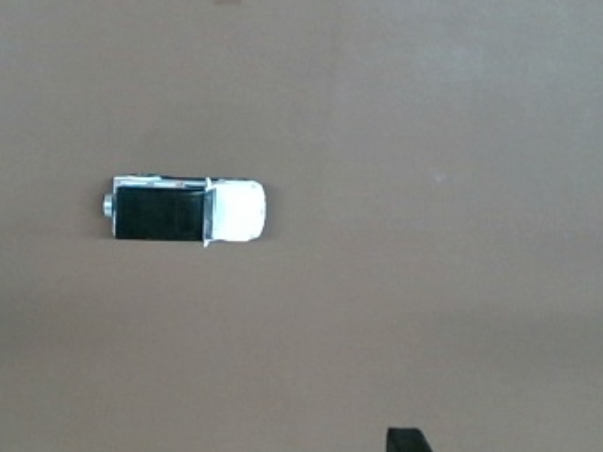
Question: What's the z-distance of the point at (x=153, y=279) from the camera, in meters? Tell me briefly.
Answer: Seen from the camera, the point at (x=153, y=279) lies at a depth of 0.596 m.

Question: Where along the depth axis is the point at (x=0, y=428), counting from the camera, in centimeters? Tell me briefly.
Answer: The point at (x=0, y=428) is at a depth of 59.8 cm.

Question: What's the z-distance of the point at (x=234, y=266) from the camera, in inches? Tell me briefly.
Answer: The depth of the point at (x=234, y=266) is 23.8 in.

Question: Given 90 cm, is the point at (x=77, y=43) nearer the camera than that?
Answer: yes

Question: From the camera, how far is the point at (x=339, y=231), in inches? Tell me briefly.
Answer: From the lens, the point at (x=339, y=231) is about 24.2 in away.

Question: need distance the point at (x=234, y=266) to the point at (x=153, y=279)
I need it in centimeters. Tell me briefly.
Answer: Taking depth into account, the point at (x=234, y=266) and the point at (x=153, y=279) are 7.2 cm apart.

